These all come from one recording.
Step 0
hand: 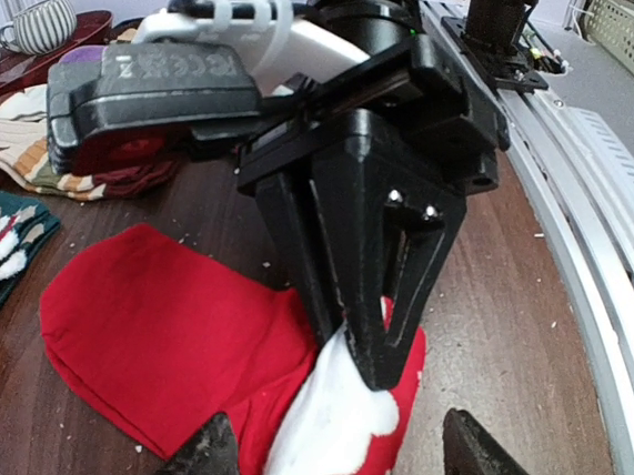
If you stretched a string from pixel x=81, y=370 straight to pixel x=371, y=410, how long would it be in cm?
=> The distance is about 13 centimetres.
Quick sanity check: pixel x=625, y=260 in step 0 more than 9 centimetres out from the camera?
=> yes
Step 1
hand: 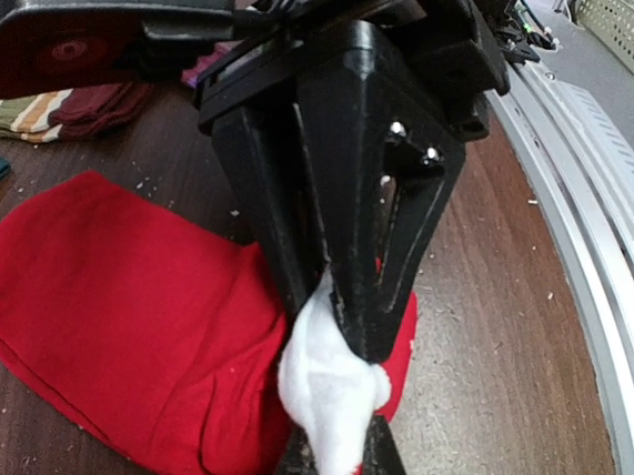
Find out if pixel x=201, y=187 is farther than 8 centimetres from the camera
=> yes
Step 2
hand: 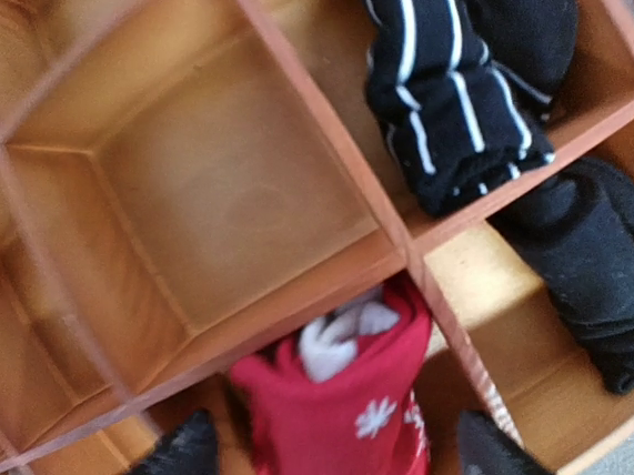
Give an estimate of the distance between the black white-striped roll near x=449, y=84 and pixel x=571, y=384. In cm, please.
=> roughly 11 centimetres
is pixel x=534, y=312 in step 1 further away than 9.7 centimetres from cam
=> yes
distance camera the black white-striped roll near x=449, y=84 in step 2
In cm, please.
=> 7 centimetres or so.
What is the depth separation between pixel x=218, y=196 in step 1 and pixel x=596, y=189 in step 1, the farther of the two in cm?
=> Pixel x=596, y=189 in step 1 is 3 centimetres farther back.
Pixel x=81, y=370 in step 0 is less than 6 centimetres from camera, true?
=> no
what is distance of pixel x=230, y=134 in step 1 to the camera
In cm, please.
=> Estimated at 11 centimetres.
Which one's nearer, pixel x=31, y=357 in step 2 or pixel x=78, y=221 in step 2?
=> The closer one is pixel x=78, y=221 in step 2.
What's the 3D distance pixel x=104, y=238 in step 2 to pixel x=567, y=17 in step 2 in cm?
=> Straight line: 15 centimetres.
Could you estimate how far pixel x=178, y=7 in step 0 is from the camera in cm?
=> It's roughly 7 centimetres from the lens.
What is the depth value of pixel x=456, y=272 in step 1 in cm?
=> 15 centimetres or so.
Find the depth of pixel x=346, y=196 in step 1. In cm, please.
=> The camera is 9 centimetres from pixel x=346, y=196 in step 1.
